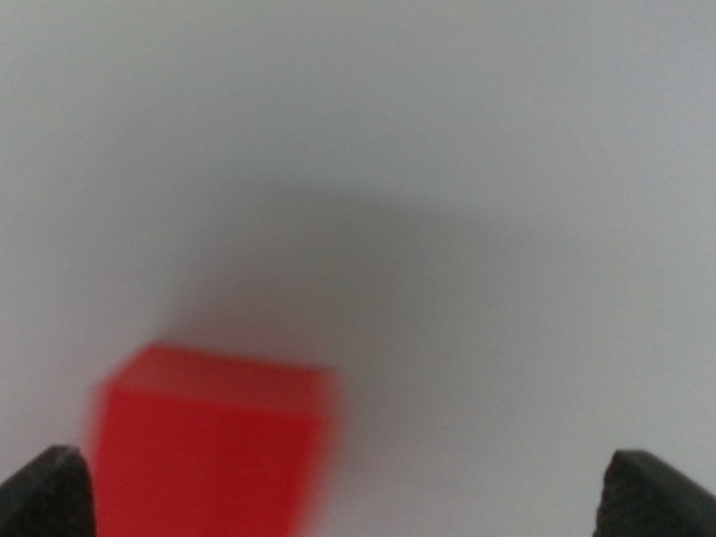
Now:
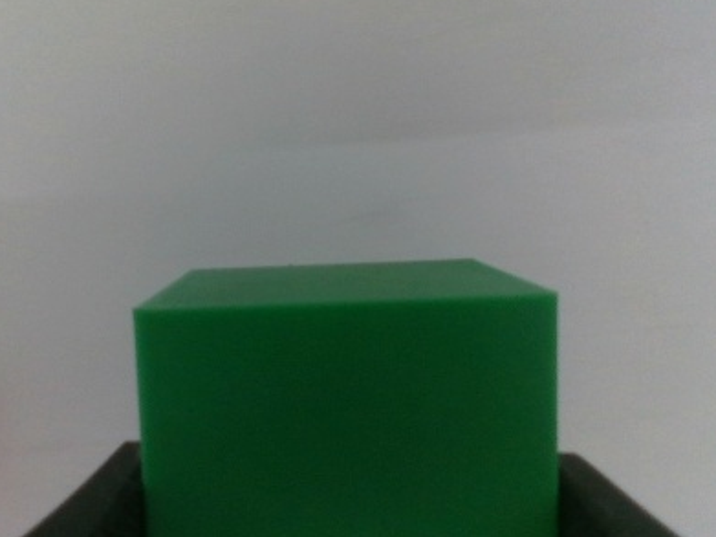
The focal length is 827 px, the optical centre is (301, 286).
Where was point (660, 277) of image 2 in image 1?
out of view
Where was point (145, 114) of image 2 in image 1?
[657, 172]
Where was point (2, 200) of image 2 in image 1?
[478, 224]
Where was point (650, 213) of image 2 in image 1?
out of view
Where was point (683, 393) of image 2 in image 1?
out of view
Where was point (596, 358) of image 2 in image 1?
out of view
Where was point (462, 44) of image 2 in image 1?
out of view
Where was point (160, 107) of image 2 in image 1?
[675, 168]
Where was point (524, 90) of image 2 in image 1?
out of view
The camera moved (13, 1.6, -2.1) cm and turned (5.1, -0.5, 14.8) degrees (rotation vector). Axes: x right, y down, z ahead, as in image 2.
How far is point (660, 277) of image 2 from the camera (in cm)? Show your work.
In image 1: out of view, so can't triangulate
Depth by eye ≈ 24.0 cm
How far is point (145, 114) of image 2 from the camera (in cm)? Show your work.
In image 1: (657, 172)
Lens distortion: small
Corrected for the turn = (657, 172) rotated by (-5.1, 0.5, -14.8) degrees = (630, 158)
Parallax in x = 630 - 145 = 485 px
Pixels from centre = 630 - 301 = 329 px
Depth = (focal length × move right - pixels from centre × move ahead) / parallax = (827 × 13 - 329 × (-2.1)) / 485 = (10751 - (-690.9)) / 485 = 11441.9 / 485 = 23.6 cm
